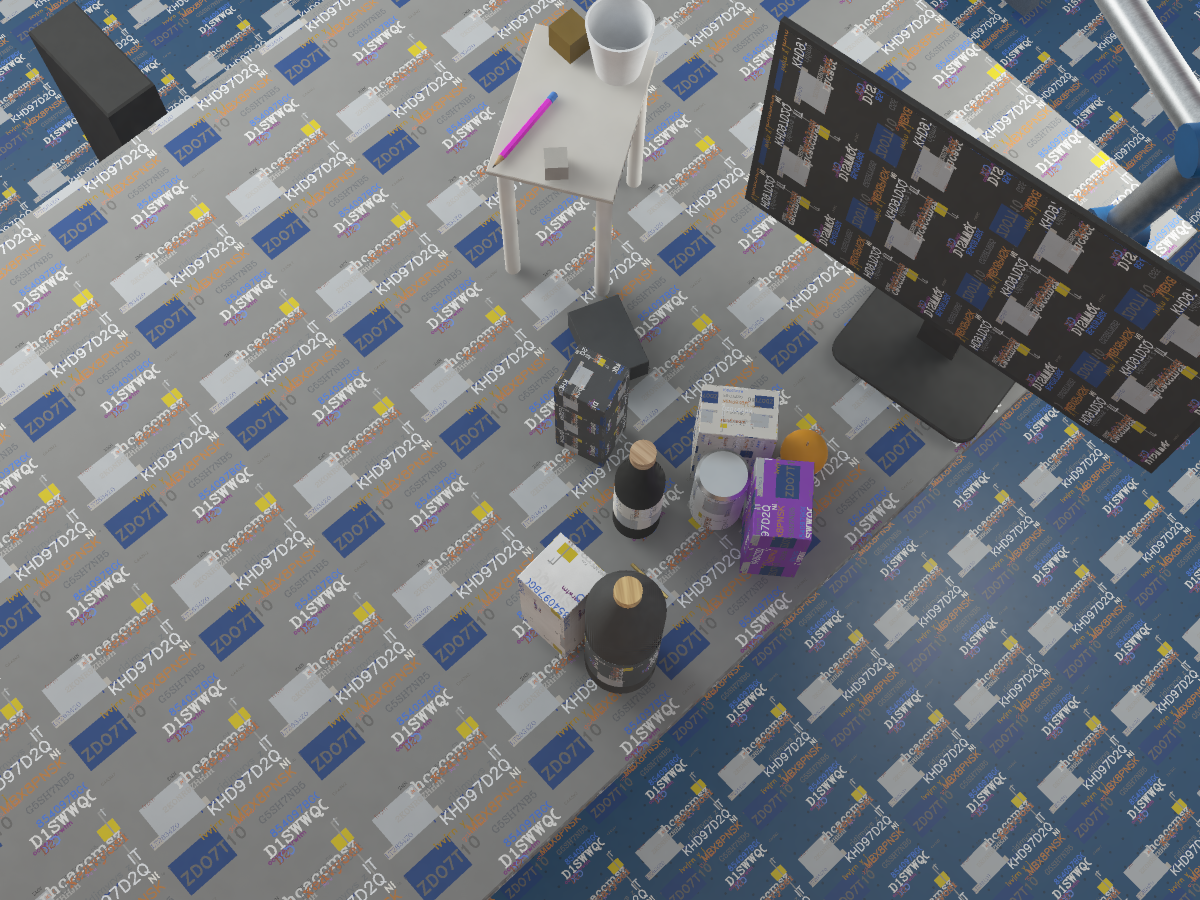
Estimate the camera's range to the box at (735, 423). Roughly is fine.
Approximately 181 centimetres.
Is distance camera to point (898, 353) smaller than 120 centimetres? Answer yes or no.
No.
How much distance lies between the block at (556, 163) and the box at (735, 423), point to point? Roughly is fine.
It comes to 37 centimetres.
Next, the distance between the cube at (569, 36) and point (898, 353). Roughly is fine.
I get 59 centimetres.
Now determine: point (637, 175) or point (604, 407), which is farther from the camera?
Point (637, 175) is more distant.
